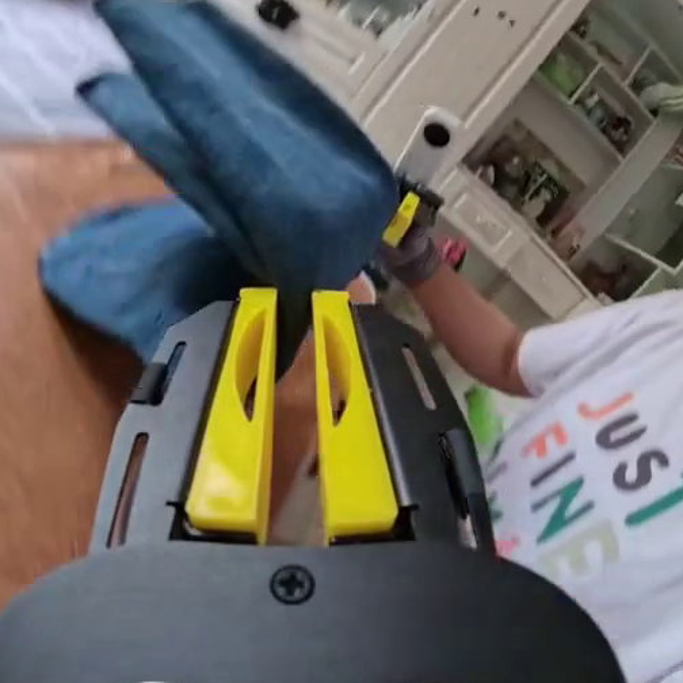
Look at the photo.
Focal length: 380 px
So how far away from us is pixel 563,194 in this picture, in m? A rough figure will do. Digits only.
=> 2.3
Please tell me the depth of pixel 329,22 as seen from the camera. (Unit: m) A rough figure will do. Digits only.
=> 1.5
closer one? pixel 26,111 / pixel 515,224
=> pixel 26,111
Measure the straight-line distance from pixel 26,111 to pixel 329,22. (Unit: m) A rough figure will do. Digits only.
=> 1.6
How far off is pixel 572,123 from whoever took this picture, in m? A rough figure will do. Digits only.
=> 2.1
Pixel 572,123 from pixel 476,610, distance, in m? A rough figure will do. Digits only.
=> 2.9
